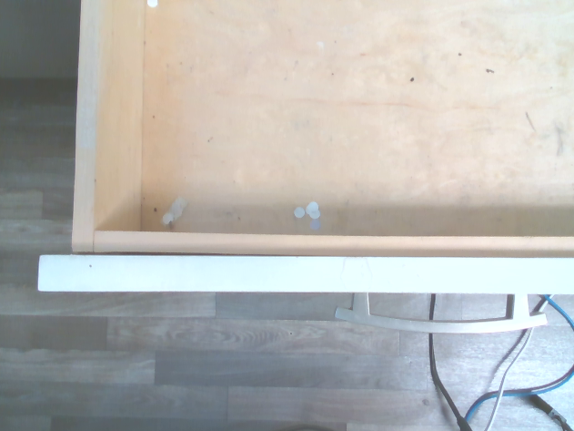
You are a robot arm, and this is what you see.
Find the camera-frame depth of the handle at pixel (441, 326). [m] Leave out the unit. 0.338
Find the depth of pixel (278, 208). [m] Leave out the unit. 0.401
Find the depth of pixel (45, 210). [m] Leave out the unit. 1.164
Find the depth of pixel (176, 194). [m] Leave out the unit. 0.403
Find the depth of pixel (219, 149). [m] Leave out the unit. 0.404
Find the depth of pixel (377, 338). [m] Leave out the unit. 1.092
